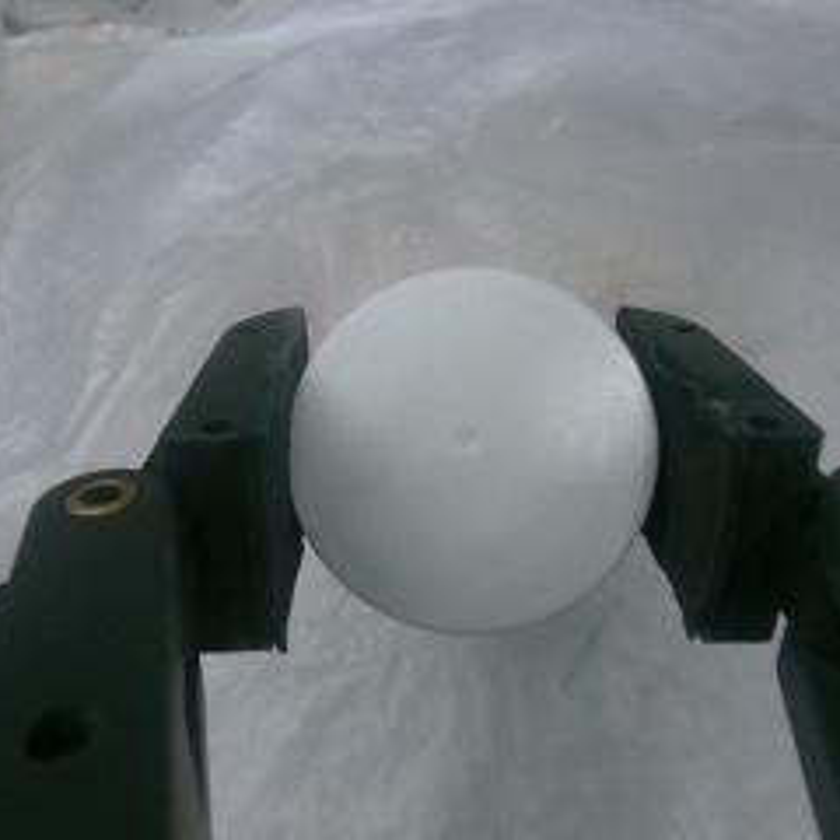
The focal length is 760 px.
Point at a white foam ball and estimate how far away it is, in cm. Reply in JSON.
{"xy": [474, 449], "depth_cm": 8.6}
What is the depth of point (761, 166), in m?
0.218
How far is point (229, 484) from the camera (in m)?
0.079
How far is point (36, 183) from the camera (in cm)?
29.1
